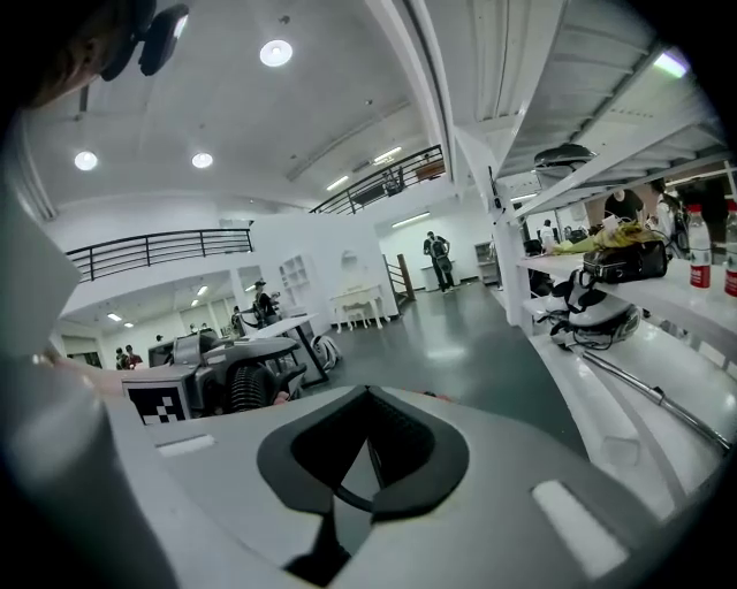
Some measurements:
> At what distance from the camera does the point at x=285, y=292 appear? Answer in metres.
4.30 metres
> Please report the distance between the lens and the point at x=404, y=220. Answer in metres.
5.25 metres
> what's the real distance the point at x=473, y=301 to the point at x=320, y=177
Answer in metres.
7.86 metres
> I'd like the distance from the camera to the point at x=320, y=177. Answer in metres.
6.74 metres
